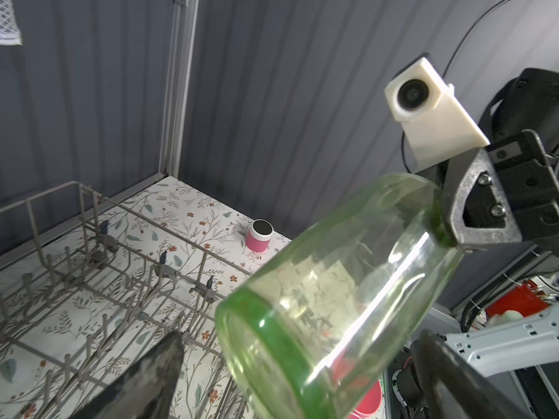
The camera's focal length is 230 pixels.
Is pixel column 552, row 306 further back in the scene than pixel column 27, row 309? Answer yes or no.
No

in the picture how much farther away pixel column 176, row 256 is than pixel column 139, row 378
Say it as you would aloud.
Forty-seven centimetres

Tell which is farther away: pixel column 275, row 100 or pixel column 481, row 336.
Pixel column 275, row 100

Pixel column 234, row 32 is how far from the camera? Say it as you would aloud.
Fifty-five centimetres

